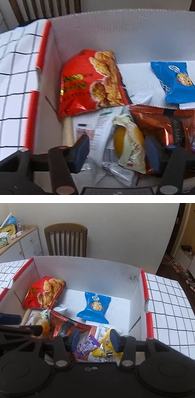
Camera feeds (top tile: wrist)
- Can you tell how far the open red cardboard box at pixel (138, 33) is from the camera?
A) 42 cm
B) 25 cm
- B) 25 cm
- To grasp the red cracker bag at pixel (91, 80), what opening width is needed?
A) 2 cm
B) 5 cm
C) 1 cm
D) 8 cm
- D) 8 cm
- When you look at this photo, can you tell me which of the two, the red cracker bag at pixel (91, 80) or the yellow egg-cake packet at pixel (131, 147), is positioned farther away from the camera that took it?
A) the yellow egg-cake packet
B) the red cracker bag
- B) the red cracker bag
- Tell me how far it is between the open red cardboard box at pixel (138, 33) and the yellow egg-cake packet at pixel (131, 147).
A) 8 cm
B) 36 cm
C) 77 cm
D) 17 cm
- D) 17 cm
